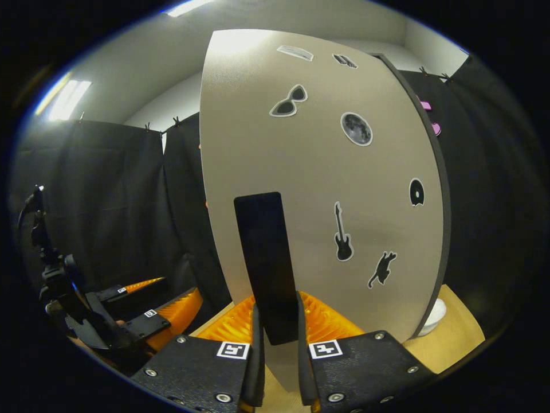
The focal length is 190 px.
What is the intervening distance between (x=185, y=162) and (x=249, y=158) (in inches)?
36.91

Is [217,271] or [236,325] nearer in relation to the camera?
[236,325]

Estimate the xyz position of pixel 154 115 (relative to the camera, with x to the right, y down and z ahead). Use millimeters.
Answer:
(-1272, -1098, 1412)

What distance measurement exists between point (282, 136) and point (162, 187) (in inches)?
39.95

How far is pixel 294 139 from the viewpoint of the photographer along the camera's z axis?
0.450ft

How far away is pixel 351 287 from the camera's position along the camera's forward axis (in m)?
0.142

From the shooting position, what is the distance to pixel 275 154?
13.6 centimetres

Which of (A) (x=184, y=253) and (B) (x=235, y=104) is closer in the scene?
(B) (x=235, y=104)

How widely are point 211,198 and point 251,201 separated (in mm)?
34

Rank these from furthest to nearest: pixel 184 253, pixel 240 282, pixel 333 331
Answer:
pixel 184 253 → pixel 240 282 → pixel 333 331

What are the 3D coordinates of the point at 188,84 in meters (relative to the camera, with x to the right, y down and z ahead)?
(-0.888, -1.428, 1.328)

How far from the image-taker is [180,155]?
912 millimetres

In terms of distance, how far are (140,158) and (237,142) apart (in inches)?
43.82

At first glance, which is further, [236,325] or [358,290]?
[358,290]

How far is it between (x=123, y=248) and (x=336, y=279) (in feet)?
3.830

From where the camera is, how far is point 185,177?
905mm

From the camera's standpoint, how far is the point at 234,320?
8.7cm

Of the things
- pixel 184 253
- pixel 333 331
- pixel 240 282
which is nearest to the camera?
pixel 333 331

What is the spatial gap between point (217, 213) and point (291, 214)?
0.054 meters

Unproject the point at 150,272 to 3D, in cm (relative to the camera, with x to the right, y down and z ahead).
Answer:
(-71.4, 41.9, 81.7)

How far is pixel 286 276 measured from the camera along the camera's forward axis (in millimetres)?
117

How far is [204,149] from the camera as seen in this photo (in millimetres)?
129

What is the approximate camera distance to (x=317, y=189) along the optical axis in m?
0.139
